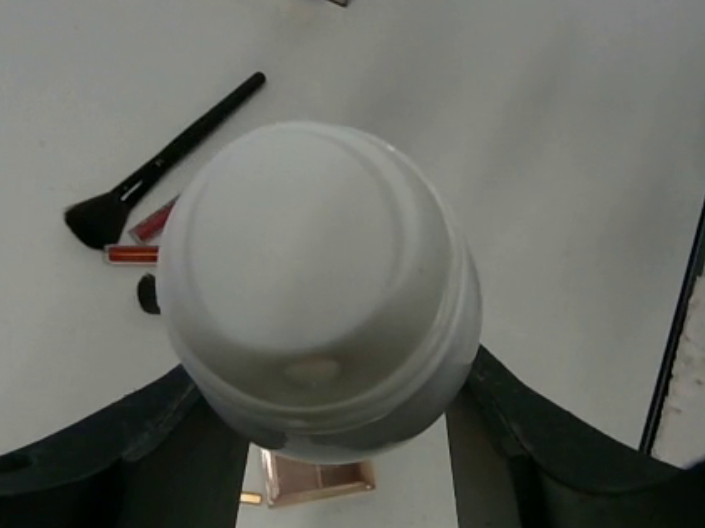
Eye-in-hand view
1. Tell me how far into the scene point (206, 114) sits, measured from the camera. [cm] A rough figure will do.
50 centimetres, roughly.
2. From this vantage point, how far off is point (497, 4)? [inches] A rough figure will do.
It's about 23 inches away.
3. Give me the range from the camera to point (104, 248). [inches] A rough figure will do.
Approximately 18 inches.
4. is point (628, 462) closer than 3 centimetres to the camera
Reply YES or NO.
NO
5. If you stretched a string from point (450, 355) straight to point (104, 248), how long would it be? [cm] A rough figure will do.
My estimate is 40 centimetres.
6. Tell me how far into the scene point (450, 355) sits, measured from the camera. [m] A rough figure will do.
I'd estimate 0.09 metres.
